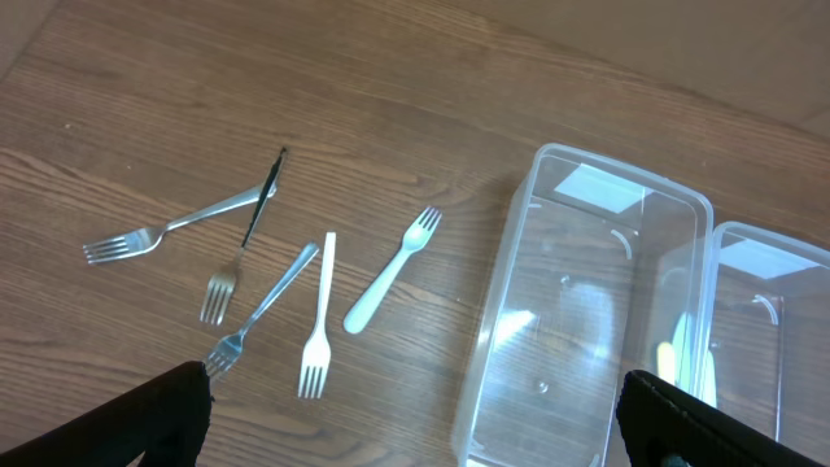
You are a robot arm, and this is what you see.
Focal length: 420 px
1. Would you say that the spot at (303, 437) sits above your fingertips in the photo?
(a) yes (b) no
b
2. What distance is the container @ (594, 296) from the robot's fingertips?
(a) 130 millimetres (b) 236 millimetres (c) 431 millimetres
c
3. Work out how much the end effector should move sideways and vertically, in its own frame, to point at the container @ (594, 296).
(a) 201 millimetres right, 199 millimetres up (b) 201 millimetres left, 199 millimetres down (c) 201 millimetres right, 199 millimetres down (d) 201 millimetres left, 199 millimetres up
c
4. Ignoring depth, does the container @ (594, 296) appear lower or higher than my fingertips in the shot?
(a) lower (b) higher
b
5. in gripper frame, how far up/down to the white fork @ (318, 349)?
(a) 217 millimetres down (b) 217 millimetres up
a
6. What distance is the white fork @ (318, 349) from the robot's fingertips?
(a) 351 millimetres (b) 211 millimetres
a
